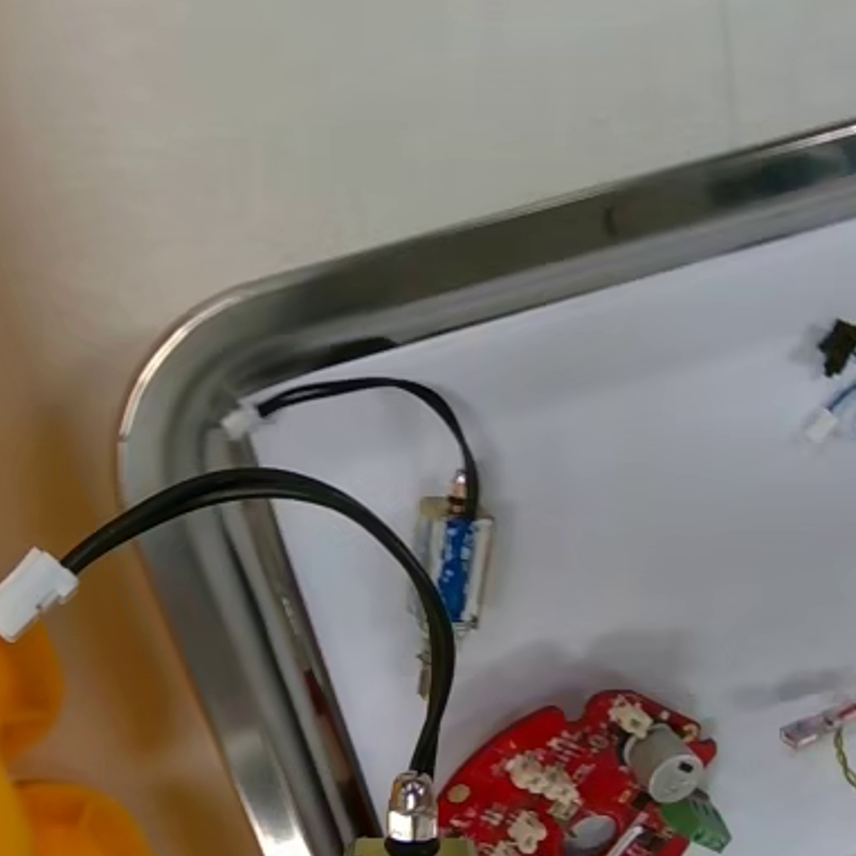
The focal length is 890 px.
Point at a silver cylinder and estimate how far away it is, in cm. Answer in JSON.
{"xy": [661, 762], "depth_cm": 22.7}
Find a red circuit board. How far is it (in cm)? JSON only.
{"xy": [556, 771], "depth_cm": 23.5}
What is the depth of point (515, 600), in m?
0.233
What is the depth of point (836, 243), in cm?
21.8
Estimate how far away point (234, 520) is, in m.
0.201
